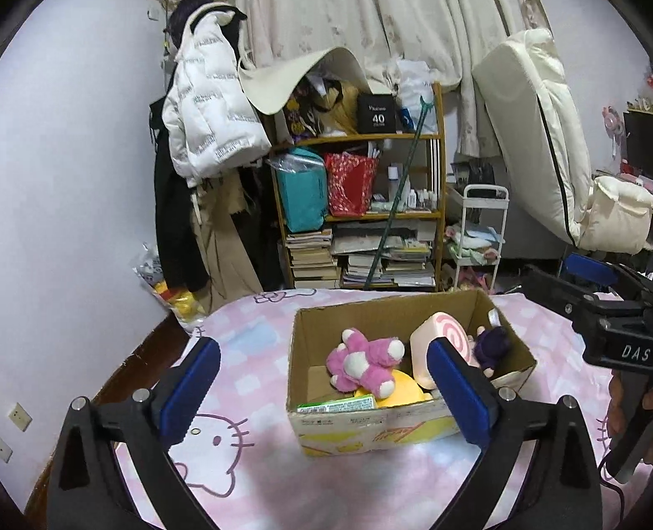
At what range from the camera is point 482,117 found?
0.883 metres

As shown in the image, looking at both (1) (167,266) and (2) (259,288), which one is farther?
(2) (259,288)

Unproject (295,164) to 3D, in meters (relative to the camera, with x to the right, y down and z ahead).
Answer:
(-0.115, -0.379, 0.920)

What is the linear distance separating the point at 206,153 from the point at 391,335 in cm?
69.2

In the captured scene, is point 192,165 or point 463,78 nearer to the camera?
point 192,165

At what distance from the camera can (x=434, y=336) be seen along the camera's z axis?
0.254 metres

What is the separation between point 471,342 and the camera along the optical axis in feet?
0.894

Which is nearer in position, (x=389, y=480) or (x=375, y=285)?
(x=389, y=480)

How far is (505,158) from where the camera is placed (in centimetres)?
87.0

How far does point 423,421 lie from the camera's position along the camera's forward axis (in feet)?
0.644

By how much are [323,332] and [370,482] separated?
19.6cm

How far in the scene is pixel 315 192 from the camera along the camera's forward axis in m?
0.970

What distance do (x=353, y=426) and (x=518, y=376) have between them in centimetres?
16.4

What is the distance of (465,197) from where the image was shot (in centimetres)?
78.5

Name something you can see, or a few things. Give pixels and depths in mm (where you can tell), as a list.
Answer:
- yellow plush (400,387): 253 mm
- open cardboard box (369,432): 198 mm
- green packet (336,405): 205 mm
- pink swirl-roll cushion (446,335)
- dark purple-haired doll (490,343): 237 mm
- crowded wooden bookshelf (369,217): 1024 mm

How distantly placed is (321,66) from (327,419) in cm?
113.7

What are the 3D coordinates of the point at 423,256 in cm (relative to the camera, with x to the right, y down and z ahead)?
(42.9, -4.0, 109.3)

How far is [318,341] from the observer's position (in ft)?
1.073
